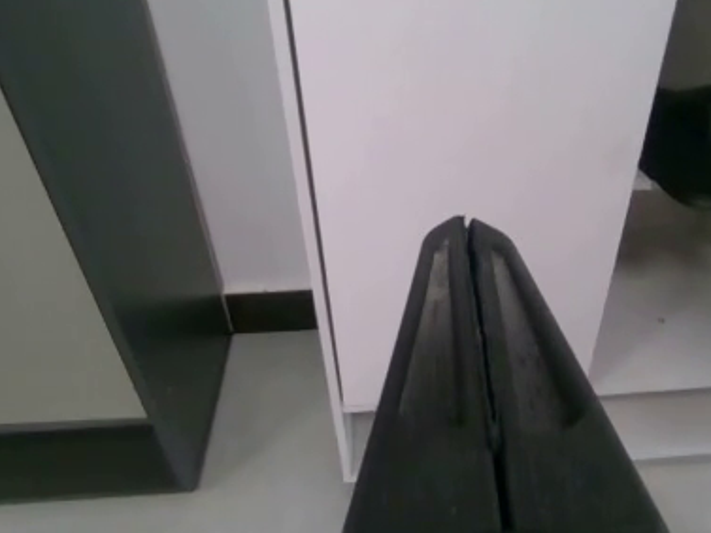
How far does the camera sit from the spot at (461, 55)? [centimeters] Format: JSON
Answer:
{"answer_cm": 42.3}
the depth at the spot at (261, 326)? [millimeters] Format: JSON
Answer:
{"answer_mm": 951}
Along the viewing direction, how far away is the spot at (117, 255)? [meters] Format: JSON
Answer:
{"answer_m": 0.579}
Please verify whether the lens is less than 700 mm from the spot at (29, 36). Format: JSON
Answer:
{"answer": true}
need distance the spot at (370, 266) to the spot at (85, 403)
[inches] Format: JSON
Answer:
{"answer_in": 12.8}
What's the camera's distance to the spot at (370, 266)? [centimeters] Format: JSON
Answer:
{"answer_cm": 53.0}
